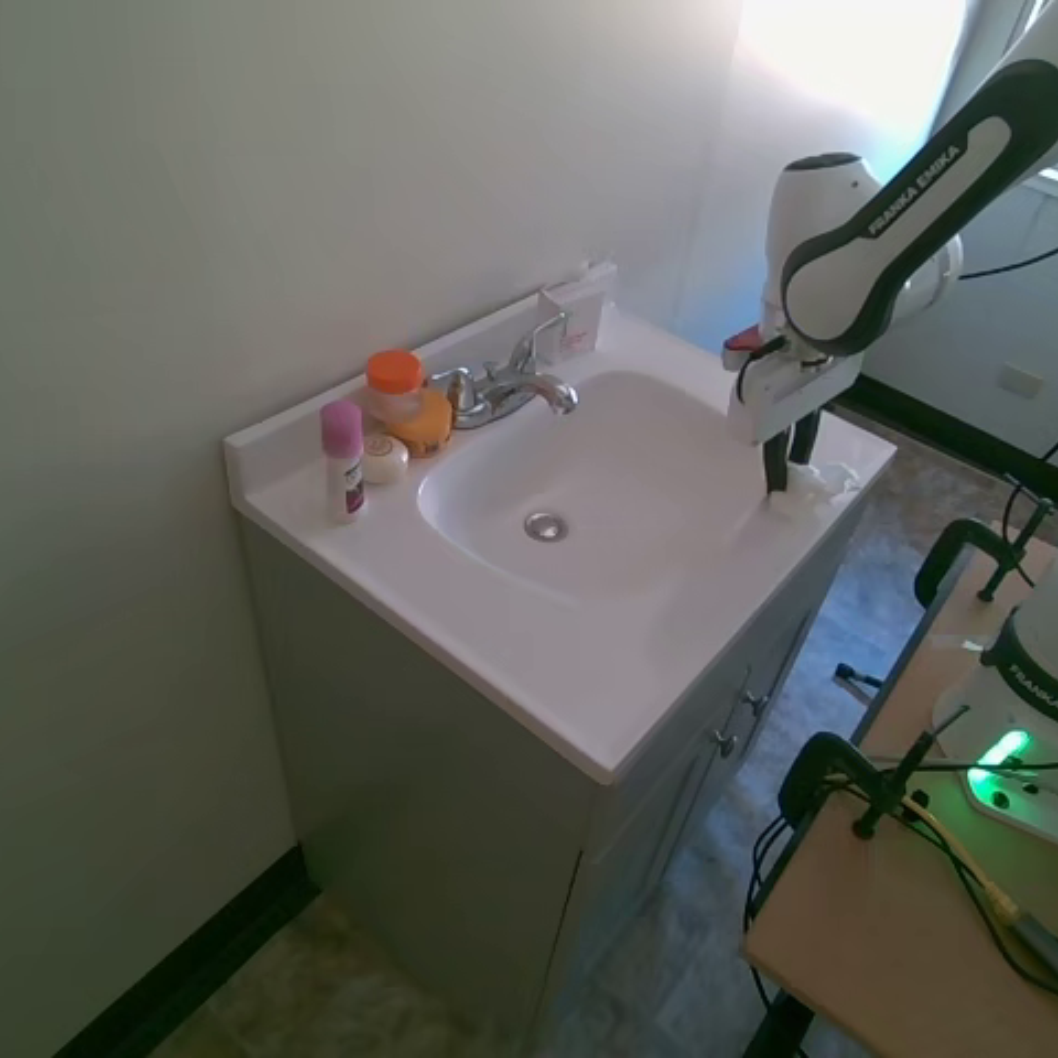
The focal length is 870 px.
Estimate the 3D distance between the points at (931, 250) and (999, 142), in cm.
8.1
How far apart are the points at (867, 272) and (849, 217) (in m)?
0.126
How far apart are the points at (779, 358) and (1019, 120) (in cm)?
31.4
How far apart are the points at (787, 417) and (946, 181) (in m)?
0.306
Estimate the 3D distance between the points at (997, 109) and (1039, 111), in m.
0.026
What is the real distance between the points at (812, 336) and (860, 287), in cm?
5.8
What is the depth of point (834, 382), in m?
0.927
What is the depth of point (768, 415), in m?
0.856
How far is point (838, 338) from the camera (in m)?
0.705
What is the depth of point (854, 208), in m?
0.761
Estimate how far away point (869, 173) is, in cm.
75.8
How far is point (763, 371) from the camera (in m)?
0.833
